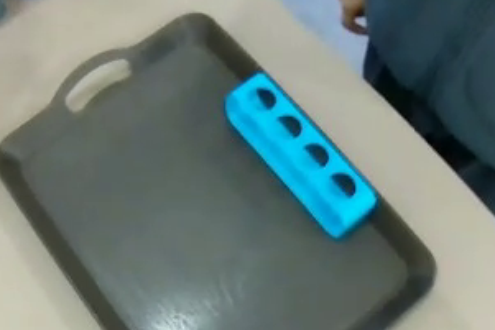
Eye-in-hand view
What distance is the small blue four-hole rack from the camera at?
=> I'd estimate 21.8 in.
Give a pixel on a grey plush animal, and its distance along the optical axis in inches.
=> No grey plush animal in view, so I can't say.
